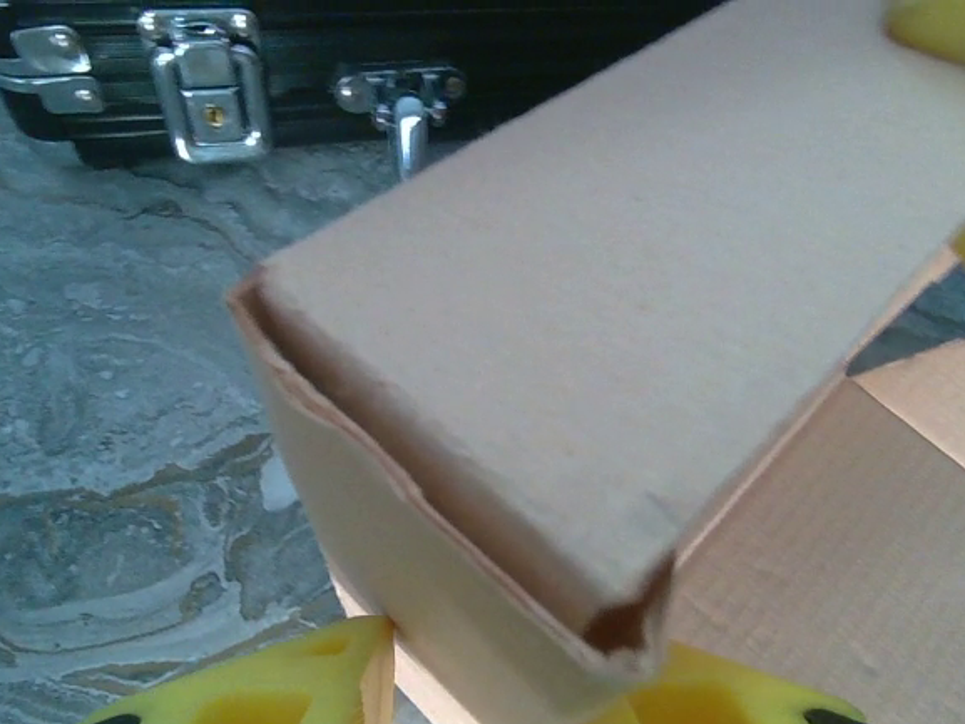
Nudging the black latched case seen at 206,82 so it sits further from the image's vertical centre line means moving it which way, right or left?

Left

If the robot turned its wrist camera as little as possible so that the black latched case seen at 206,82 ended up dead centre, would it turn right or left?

Left

